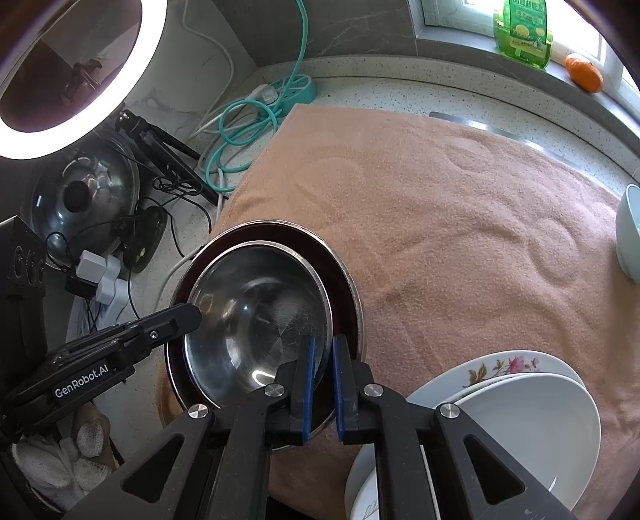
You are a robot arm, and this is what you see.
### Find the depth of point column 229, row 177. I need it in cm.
34.5

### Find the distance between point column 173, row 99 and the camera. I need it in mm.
295

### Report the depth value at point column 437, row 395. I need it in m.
0.130

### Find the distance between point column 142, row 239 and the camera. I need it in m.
0.363

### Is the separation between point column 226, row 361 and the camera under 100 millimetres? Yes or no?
no

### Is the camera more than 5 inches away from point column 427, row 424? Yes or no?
no

